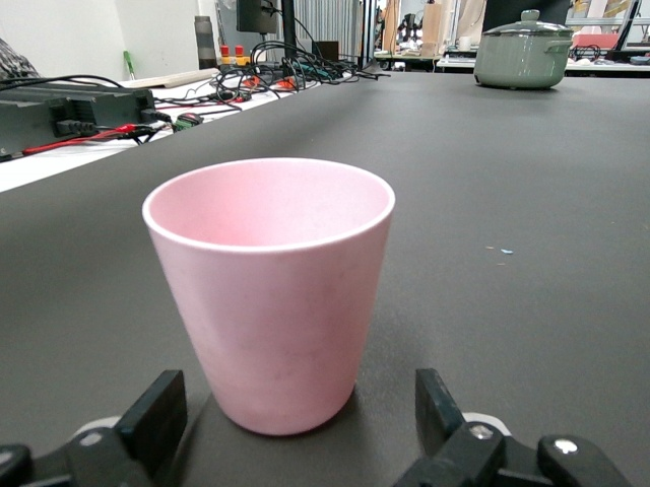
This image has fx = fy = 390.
The estimated depth of the spot at pixel (501, 215) from the camera is 311mm.
From the viewpoint of this photo, the spot at pixel (535, 385) is 157mm away.
Between the spot at pixel (244, 263) and the spot at pixel (534, 224), the nearer to the camera turns out to be the spot at pixel (244, 263).
The direct distance between the spot at pixel (535, 385) and the spot at pixel (534, 224) works out to 171mm.
The direct distance between the spot at pixel (501, 215) and the spot at pixel (556, 397) works out to 186mm.
